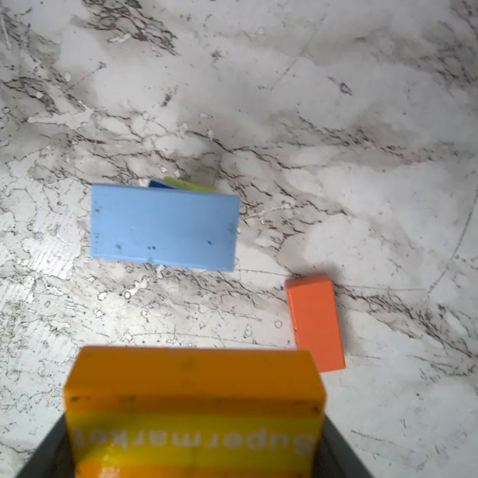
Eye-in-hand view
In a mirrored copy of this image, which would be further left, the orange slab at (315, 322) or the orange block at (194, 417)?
the orange slab

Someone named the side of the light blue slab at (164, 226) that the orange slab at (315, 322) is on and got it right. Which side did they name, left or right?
right

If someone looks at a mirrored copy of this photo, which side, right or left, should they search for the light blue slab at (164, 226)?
right

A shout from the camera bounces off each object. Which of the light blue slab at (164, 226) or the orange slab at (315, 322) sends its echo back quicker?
the light blue slab

